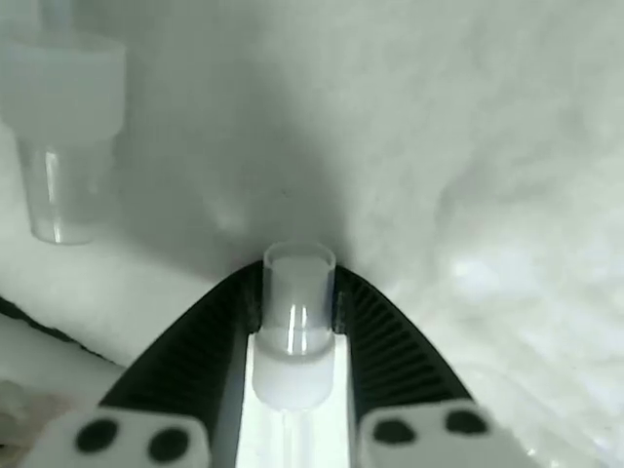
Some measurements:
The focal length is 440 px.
Question: distance from camera to the spot at (454, 85)? Tell me briefly.
Answer: Roughly 10.4 cm from the viewpoint.

Question: distance from camera to the spot at (337, 292)? Tell me briefly.
Answer: Roughly 12.8 cm from the viewpoint.

Question: distance from camera to the spot at (151, 101)? Tell me briefly.
Answer: Roughly 11.5 cm from the viewpoint.

Question: distance from camera to the spot at (432, 39)? Tell me briefly.
Answer: Roughly 10.0 cm from the viewpoint.

Question: distance from camera to the spot at (142, 324)? Tell me briefly.
Answer: Roughly 15.3 cm from the viewpoint.

